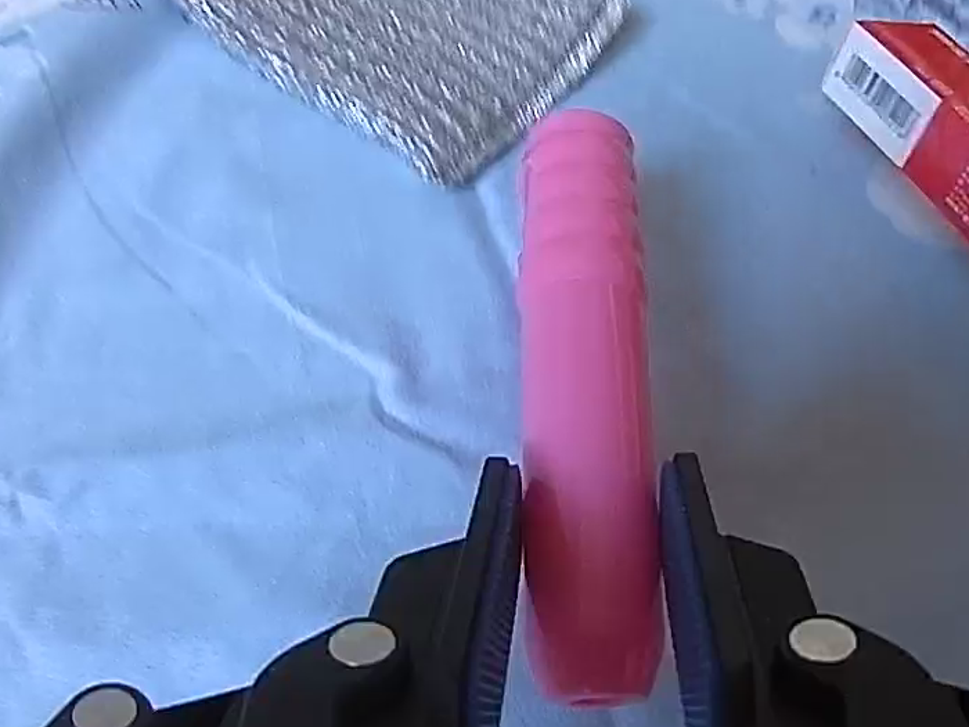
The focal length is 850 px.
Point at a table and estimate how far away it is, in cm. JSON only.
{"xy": [159, 328], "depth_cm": 16.8}
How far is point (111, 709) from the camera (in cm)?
6.3
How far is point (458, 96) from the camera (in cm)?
21.9
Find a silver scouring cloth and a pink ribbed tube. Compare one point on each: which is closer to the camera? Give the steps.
Silver scouring cloth: pixel (378, 28), depth ≈ 22.7 cm
Pink ribbed tube: pixel (586, 382), depth ≈ 13.3 cm
Depths: 13.3 < 22.7
Closer to the camera: pink ribbed tube
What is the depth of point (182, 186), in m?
0.192
